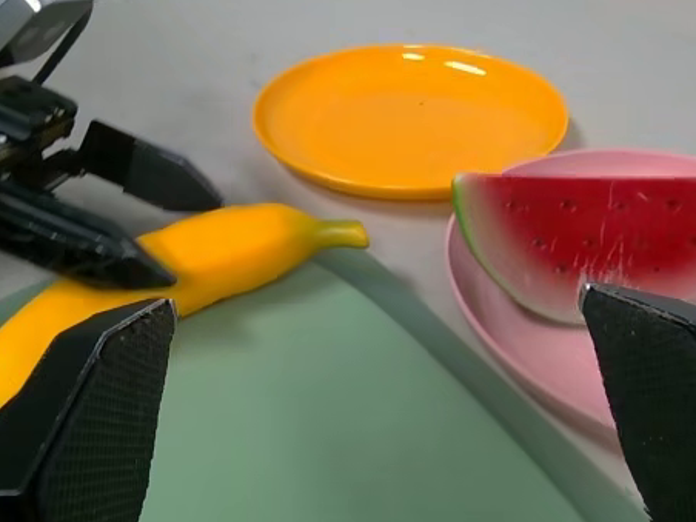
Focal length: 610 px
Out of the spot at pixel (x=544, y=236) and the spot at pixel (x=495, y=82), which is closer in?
The spot at pixel (x=544, y=236).
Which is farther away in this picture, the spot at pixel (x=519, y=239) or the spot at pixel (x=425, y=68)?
The spot at pixel (x=425, y=68).
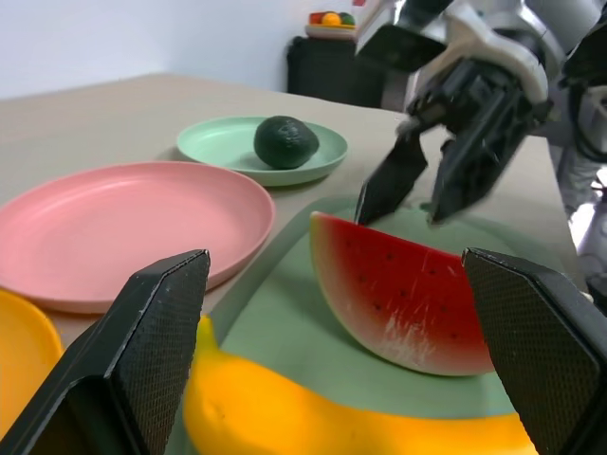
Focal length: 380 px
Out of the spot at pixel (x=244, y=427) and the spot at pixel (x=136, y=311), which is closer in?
The spot at pixel (x=136, y=311).
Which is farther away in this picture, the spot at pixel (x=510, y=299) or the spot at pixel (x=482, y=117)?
The spot at pixel (x=482, y=117).
